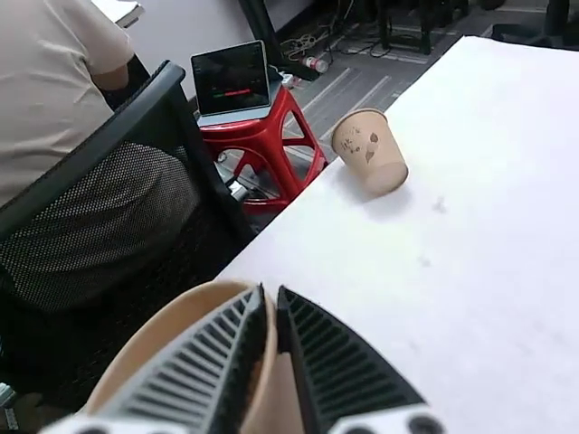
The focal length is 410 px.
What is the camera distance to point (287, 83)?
1904 millimetres

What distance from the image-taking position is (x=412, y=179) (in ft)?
1.58

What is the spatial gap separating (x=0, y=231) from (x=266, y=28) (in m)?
1.79

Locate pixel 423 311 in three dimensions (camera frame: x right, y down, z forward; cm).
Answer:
(12.4, 8.6, 37.8)

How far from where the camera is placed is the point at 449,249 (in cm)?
40.9

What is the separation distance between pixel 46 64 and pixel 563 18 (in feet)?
5.10

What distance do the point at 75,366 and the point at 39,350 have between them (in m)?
0.06

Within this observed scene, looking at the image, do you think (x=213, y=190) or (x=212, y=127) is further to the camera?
(x=212, y=127)

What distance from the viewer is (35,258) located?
0.53m

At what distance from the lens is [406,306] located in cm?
38.6

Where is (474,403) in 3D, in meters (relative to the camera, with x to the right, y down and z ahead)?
(0.144, 0.144, 0.320)

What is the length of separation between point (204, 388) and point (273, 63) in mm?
2114

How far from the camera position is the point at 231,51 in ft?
3.92

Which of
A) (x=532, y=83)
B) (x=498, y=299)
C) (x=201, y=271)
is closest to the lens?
(x=498, y=299)

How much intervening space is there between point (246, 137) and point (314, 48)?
117.2 centimetres

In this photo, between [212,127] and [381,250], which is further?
[212,127]

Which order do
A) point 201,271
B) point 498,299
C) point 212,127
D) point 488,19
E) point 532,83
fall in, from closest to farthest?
1. point 498,299
2. point 532,83
3. point 201,271
4. point 212,127
5. point 488,19

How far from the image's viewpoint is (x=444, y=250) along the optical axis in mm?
410

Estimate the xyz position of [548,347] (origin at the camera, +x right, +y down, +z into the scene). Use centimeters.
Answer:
(20.7, 10.3, 32.7)

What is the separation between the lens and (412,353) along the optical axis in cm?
35.8

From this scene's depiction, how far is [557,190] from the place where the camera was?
16.12 inches

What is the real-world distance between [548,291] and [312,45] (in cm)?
199.7

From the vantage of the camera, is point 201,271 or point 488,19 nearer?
point 201,271
